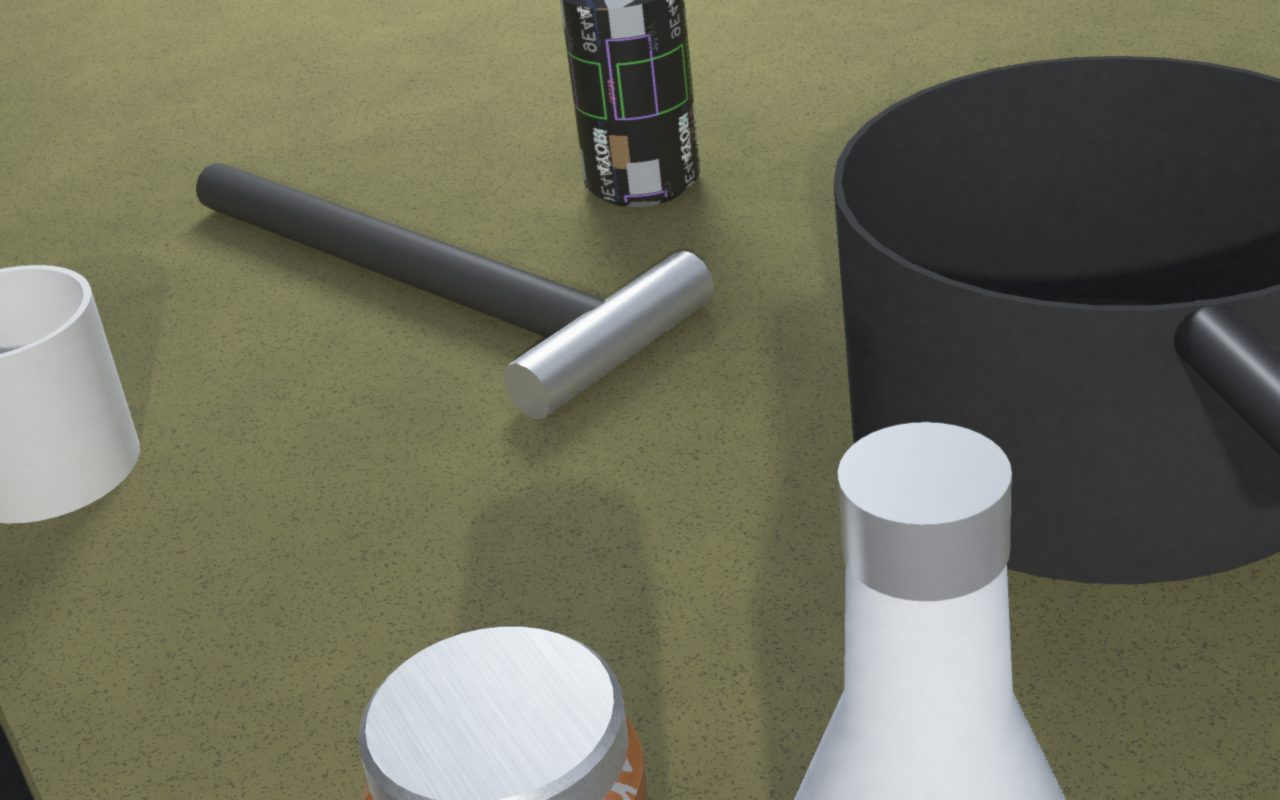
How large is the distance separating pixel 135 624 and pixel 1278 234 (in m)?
0.474

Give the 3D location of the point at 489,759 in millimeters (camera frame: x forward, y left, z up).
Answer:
(389, 33, -79)

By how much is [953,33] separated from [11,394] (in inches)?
23.46

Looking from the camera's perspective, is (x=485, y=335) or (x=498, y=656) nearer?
(x=498, y=656)

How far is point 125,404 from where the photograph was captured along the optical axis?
2.471 ft

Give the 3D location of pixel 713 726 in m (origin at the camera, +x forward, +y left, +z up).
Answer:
(0.591, -0.024, -0.109)

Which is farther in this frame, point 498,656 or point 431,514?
point 431,514

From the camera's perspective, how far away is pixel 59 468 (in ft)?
2.366

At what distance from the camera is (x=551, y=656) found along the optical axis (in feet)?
1.360

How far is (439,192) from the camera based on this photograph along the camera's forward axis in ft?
3.094

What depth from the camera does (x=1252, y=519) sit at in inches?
24.36

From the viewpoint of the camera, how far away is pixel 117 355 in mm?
835

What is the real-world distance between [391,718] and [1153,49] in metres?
0.741

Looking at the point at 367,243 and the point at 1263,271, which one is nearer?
the point at 1263,271

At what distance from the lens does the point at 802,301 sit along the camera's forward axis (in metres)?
0.812

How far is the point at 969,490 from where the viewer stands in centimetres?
30.6

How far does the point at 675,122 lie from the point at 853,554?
59.2 centimetres
